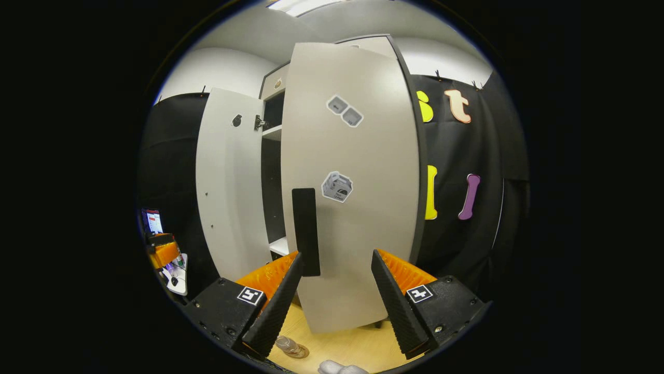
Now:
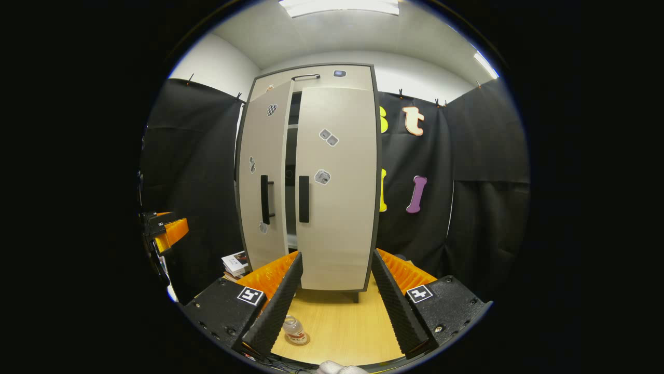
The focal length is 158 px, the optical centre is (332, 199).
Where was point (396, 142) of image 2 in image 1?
[445, 132]
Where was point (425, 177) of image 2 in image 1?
[478, 176]
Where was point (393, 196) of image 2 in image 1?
[444, 200]
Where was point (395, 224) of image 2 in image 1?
[444, 233]
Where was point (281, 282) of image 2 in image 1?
on the gripper
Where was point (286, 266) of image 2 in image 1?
on the gripper
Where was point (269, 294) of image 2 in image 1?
on the gripper
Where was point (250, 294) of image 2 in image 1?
on the gripper
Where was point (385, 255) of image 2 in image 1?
on the gripper
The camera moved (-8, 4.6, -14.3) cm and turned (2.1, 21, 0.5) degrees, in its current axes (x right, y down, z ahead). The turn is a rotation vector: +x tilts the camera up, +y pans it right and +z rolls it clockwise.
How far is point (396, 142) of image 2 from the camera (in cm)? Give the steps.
In image 1: (445, 132)
Lens distortion: too large to triangulate
Depth by eye ≈ 97.5 cm
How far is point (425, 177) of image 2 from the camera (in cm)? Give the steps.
In image 1: (478, 176)
Lens distortion: too large to triangulate
Depth by eye ≈ 100.8 cm
